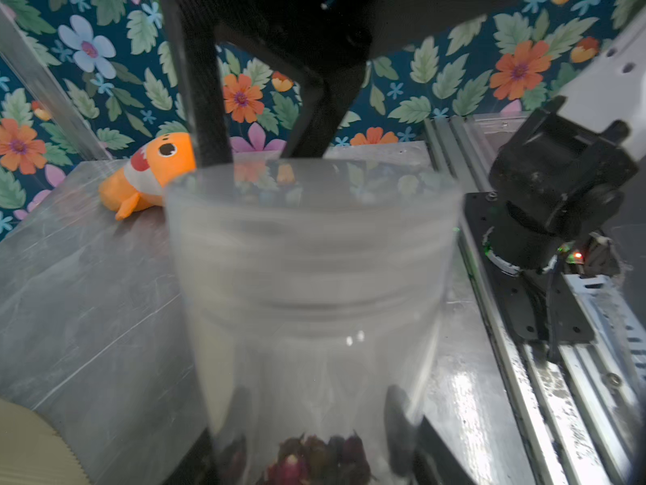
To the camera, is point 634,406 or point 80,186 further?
point 80,186

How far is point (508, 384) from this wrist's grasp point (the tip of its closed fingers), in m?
0.24

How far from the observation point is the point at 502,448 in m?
0.22

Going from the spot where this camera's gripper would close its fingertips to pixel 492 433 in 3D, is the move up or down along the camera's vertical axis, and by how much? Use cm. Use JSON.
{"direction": "down", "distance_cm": 9.9}

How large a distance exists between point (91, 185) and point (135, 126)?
0.483ft

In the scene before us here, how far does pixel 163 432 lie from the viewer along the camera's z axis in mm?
248

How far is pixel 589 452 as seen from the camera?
21.0 cm

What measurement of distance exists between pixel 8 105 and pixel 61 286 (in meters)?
0.36

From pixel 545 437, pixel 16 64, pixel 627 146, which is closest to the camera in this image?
pixel 627 146

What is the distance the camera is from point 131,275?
37.4 cm

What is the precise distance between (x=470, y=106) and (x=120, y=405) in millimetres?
681

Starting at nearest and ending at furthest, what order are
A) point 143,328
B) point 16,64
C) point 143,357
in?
point 143,357, point 143,328, point 16,64

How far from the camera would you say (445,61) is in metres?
0.47

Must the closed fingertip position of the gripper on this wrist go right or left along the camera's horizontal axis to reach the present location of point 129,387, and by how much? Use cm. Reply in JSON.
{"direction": "left", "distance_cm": 19.9}

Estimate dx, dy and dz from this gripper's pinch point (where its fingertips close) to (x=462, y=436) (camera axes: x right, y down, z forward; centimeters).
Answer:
(11.8, 10.2, 13.2)

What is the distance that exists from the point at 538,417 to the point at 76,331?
0.49 m

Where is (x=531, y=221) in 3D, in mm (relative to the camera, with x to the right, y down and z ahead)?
(194, -18, 251)

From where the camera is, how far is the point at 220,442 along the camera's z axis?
68 millimetres

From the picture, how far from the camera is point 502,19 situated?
43.2 centimetres

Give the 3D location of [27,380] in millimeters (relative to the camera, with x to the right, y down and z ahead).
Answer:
(-321, 140, 291)

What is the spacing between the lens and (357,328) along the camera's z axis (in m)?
0.06

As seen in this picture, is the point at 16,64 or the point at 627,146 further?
the point at 16,64

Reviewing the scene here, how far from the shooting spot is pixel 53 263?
15.82 inches

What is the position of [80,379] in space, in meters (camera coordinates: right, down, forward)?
(-0.259, 0.137, 0.287)

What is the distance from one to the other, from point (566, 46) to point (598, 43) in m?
0.05

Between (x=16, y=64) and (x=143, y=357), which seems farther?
(x=16, y=64)

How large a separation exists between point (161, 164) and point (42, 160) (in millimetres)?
353
